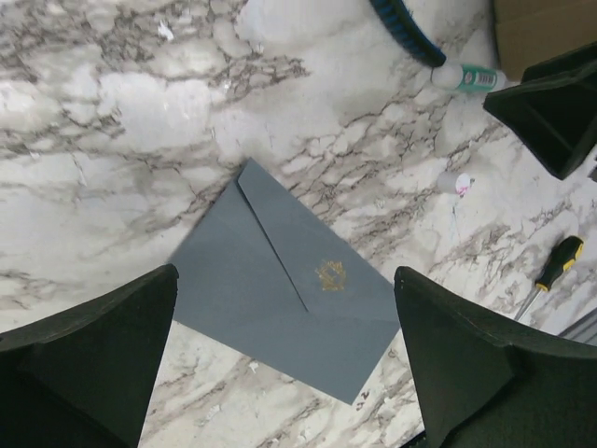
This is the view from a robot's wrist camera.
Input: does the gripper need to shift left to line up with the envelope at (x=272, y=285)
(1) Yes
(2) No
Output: (1) Yes
